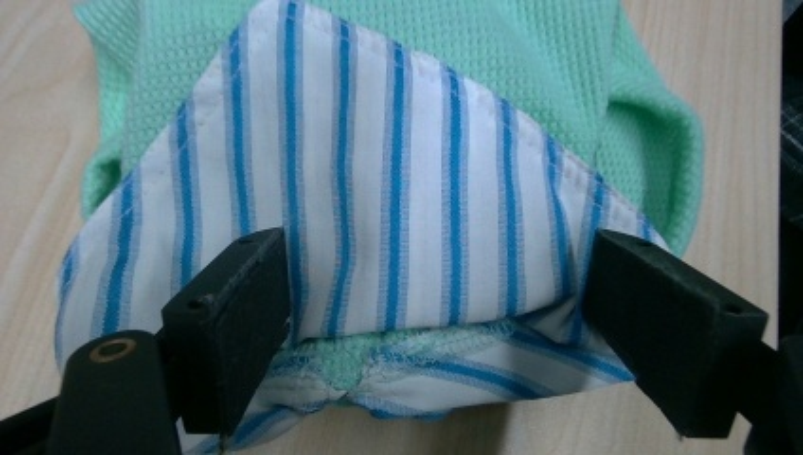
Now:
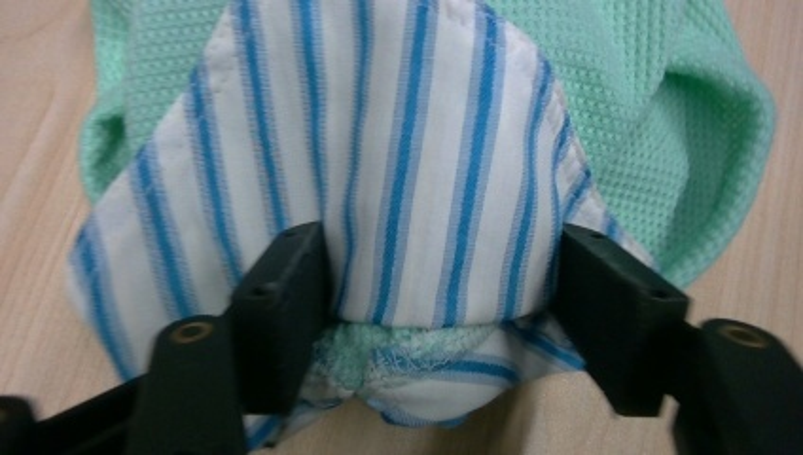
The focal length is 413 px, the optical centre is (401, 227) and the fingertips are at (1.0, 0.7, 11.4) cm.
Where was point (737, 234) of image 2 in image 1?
[695, 229]
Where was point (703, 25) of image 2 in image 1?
[628, 62]
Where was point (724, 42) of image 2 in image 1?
[646, 74]
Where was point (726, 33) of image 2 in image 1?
[646, 67]
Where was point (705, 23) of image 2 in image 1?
[629, 60]
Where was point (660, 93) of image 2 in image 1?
[610, 116]
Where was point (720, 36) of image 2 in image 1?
[643, 70]
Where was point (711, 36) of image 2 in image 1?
[636, 71]
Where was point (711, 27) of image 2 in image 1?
[634, 63]
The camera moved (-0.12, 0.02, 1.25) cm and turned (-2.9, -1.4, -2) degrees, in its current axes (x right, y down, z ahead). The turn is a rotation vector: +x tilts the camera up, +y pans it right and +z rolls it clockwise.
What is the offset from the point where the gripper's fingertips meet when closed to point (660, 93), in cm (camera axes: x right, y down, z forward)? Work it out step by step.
Match in image 1: (610, 116)
Lens distortion: small
Without the rotation = (610, 116) rotated by (2.9, 1.4, 2) degrees = (630, 99)
Disparity in x = 630 - 660 = -30 px
Pixels from centre = 630 - 401 = 229 px
Depth = (focal length * move right - pixels from centre * move ahead) / disparity = (413 * (-0.12) - 229 * 1.25) / (-30) = (-49.56 - 286.25) / (-30) = -335.81 / (-30) = 11.2 cm
Right of the camera = (x - centre x) * depth / focal length = (660 - 401) * 11.2 / 413 = 7.0 cm
Down from the camera = (y - centre y) * depth / focal length = (93 - 227) * 11.2 / 413 = -3.6 cm
From the fingertips = (right, down, depth) - fingertips = (7.0, -3.6, 11.2) - (1.0, 0.7, 11.4) = (6.0, -4.3, -0.2) cm
If I closed now, would that point be between the fingertips? no
